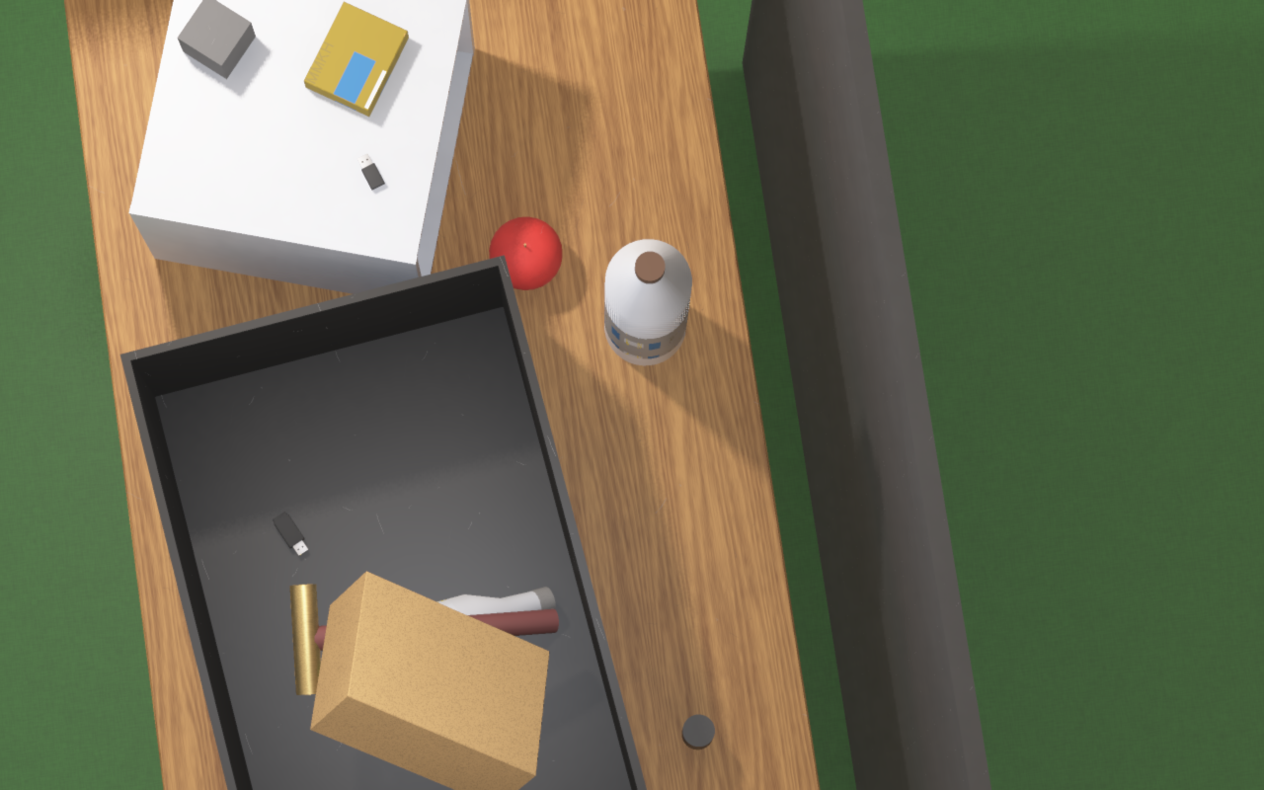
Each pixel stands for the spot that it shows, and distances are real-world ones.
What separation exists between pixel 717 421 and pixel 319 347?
0.430 meters

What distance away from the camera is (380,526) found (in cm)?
394.1

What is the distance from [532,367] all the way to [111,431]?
48.75 inches

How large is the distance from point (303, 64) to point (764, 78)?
37.73 inches

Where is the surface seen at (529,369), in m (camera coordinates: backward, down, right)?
(-3.751, -0.025, -0.103)

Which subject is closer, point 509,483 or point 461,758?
point 461,758

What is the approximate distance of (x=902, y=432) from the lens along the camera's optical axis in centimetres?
361.6

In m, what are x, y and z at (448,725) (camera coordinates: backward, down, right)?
(-3.634, 0.322, -0.179)

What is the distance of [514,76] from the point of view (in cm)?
402.9

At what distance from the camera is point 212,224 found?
12.366 ft

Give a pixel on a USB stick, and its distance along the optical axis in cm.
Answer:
(290,532), 392.9 cm

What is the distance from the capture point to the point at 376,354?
3.972m

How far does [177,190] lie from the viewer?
377.5cm

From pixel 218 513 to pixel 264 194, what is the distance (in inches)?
14.71

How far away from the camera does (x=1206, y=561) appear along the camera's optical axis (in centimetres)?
483.1

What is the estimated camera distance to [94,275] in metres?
4.879

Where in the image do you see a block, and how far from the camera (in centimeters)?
(216, 37), 374.7 centimeters

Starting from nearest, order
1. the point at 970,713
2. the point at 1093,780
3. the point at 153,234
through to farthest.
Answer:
1. the point at 970,713
2. the point at 153,234
3. the point at 1093,780

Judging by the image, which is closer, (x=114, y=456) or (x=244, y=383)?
(x=244, y=383)
